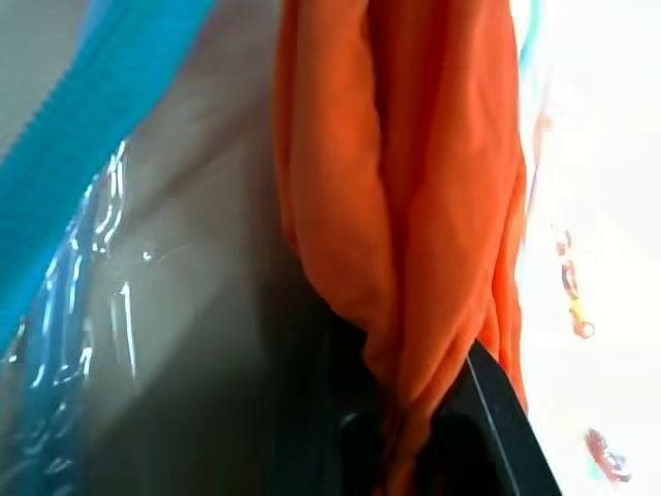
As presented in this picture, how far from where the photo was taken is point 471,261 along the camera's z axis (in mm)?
60

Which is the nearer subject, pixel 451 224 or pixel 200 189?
pixel 451 224

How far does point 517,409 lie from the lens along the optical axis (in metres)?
0.06

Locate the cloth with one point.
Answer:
[413,226]

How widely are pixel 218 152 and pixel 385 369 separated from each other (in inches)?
2.14

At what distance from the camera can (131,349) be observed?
0.07 metres

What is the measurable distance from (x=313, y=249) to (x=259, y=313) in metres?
0.02

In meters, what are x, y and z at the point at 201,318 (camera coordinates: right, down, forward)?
(-0.024, 0.014, 0.080)

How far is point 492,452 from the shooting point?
0.184ft

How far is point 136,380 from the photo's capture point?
0.07 metres

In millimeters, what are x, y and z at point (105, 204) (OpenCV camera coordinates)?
(-40, -8, 75)

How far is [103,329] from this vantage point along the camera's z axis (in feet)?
0.24

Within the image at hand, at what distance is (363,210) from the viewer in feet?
0.19

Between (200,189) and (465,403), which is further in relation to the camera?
(200,189)

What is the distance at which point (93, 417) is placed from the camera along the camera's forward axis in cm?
7.2

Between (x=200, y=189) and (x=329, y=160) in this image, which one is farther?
(x=200, y=189)
